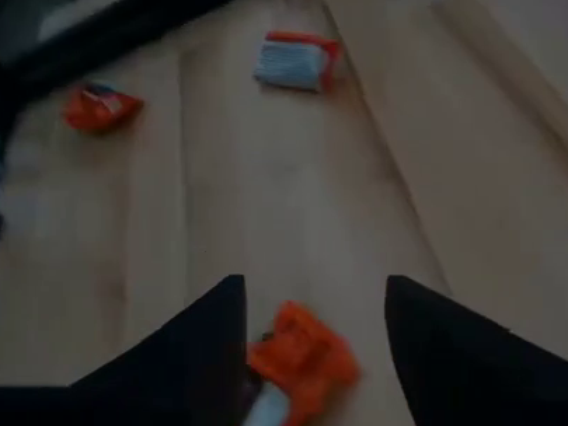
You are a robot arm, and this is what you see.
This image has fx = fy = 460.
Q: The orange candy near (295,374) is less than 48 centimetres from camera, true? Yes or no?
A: yes
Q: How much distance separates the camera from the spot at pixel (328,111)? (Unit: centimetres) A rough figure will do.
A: 30 centimetres
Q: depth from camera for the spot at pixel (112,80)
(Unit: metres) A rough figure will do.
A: 0.44 metres
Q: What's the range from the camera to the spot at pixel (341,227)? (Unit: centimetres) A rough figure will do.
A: 25 centimetres
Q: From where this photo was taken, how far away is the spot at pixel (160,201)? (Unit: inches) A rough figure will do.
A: 13 inches
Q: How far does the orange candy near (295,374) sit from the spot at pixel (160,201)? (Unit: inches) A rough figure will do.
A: 7 inches
